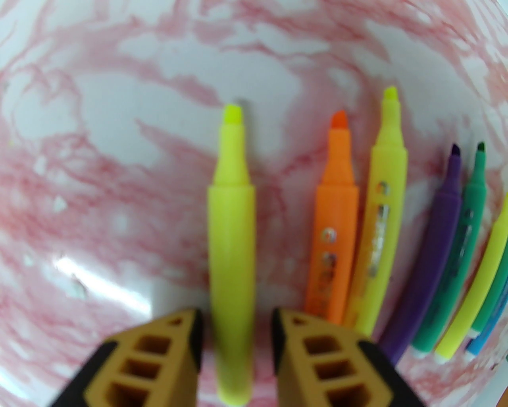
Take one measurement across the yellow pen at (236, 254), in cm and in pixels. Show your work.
True size ≈ 1.5 cm
Opposite edges: (209, 255), (255, 254)
Size in pixels = √((255 − 209)² + (255 − 254)²) = 46 px
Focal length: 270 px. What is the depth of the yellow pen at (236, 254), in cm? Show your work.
Depth = focal length × true size ÷ size in pixels = 270 × 1.5 ÷ 46 = 8.8 cm
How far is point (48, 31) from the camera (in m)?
0.082
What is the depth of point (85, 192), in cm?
8.9
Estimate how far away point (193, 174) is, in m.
0.091
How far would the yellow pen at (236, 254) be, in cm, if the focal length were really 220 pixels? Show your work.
Depth = focal length × true size ÷ size in pixels = 220 × 1.5 ÷ 46 = 7.2 cm
